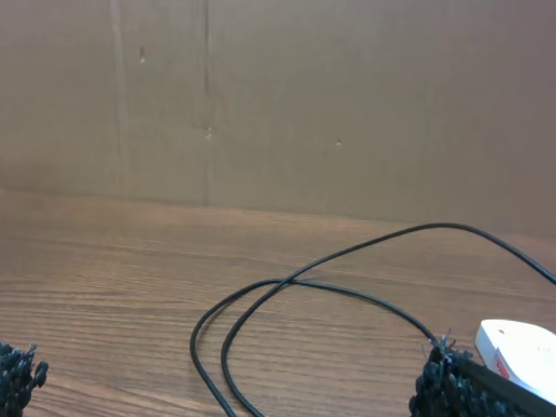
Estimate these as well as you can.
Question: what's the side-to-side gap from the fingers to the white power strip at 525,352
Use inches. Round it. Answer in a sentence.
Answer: Measured sideways from the fingers, the position of the white power strip at 525,352 is 8 in to the right.

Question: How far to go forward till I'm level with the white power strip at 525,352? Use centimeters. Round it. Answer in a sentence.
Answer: In the gripper's forward direction, the gap from the tips to the white power strip at 525,352 measures 15 cm.

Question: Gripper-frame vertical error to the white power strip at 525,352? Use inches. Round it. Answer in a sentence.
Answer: The gripper's vertical error to the white power strip at 525,352, expressed in its own frame, is 5 in down.

